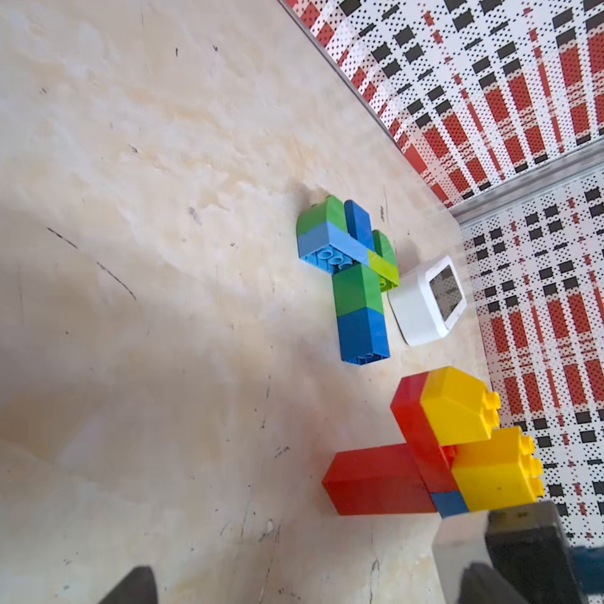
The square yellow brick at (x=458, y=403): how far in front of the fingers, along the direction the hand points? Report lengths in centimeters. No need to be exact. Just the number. 13
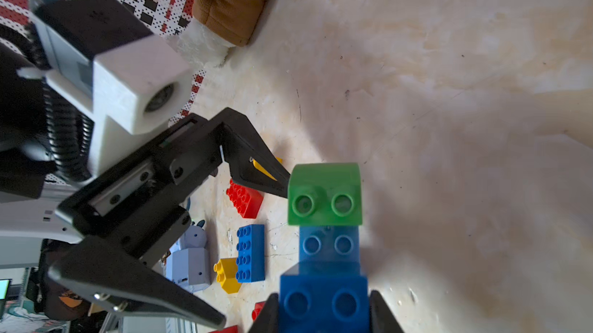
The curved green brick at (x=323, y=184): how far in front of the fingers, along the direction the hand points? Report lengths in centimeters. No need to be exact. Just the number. 3
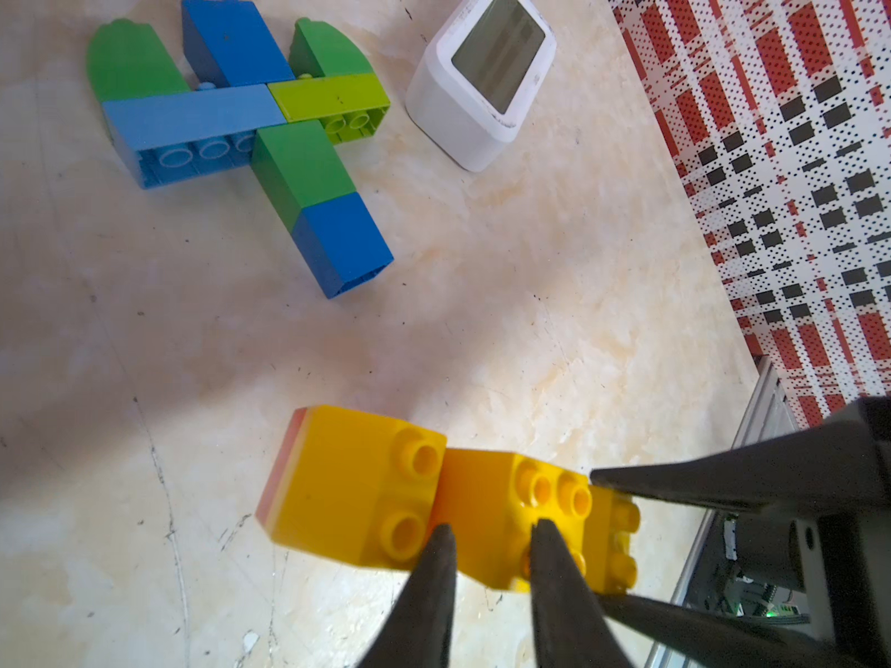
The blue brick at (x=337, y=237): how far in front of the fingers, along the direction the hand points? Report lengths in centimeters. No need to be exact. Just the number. 13
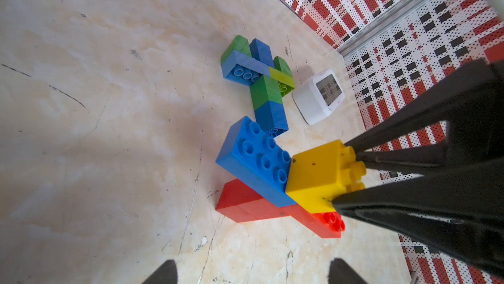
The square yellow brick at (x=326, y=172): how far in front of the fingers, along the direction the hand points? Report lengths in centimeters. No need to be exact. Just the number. 4
